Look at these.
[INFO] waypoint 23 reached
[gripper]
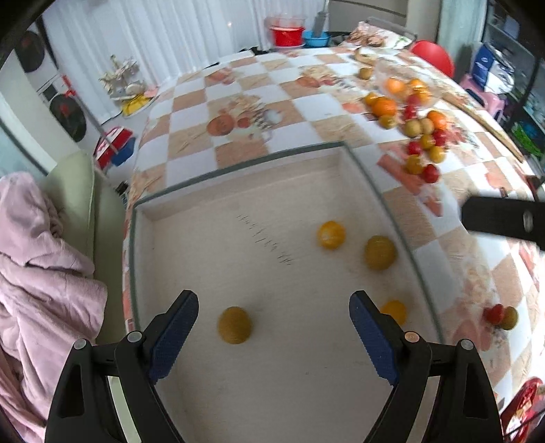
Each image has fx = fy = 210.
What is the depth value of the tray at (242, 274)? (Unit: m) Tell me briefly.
Maybe 0.166 metres.

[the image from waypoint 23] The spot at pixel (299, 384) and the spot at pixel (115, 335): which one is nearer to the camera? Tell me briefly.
It looks like the spot at pixel (299, 384) is nearer.

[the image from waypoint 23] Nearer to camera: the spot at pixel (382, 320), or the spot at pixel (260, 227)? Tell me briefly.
That would be the spot at pixel (382, 320).

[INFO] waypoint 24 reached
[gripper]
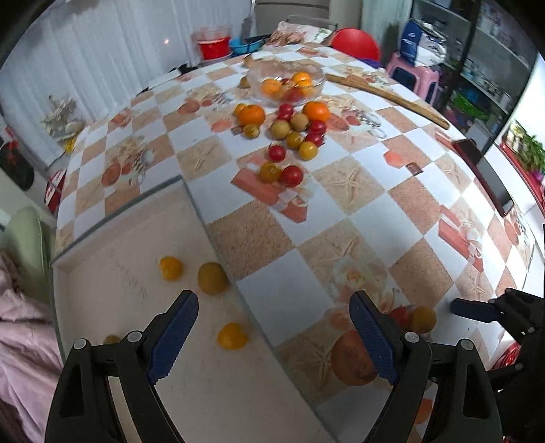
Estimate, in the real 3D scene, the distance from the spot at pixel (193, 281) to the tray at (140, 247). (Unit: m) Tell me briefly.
Just about 0.076 metres.

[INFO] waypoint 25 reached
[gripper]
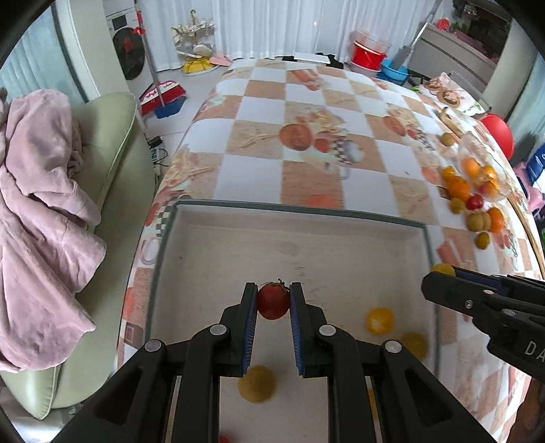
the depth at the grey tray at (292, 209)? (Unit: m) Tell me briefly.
I'd estimate 0.154 metres.

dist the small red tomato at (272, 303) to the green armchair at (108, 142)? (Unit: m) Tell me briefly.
Just about 0.600 metres.

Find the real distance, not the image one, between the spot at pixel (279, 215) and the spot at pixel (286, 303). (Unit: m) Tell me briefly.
Looks like 0.068 metres.

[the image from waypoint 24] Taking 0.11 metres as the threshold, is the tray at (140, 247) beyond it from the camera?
Yes.

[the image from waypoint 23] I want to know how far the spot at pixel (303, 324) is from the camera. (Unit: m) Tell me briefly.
Around 0.144 metres.

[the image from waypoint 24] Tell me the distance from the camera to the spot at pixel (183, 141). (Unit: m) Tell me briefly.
Depth: 0.280 metres.

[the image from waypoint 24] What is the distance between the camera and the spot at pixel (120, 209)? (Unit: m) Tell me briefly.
That's 0.183 metres.

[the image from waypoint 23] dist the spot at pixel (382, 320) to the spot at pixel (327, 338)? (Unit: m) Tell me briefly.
Roughly 0.075 metres.

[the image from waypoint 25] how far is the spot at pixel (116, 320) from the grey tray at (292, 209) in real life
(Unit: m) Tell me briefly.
Straight line: 0.669 metres.

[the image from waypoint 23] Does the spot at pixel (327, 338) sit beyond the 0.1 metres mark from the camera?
Yes.

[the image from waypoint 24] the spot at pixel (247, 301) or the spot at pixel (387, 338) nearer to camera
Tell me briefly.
The closer one is the spot at pixel (387, 338).

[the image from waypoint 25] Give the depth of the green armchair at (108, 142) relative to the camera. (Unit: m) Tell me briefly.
The depth is 0.425 metres.

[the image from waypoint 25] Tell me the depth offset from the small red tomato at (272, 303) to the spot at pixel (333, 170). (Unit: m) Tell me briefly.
The spot at pixel (333, 170) sits 0.114 metres further back.

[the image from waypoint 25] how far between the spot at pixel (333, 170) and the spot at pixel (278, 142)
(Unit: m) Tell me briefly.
My estimate is 0.071 metres.

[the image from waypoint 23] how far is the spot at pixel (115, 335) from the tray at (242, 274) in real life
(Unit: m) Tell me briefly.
Somewhere around 0.542 metres.

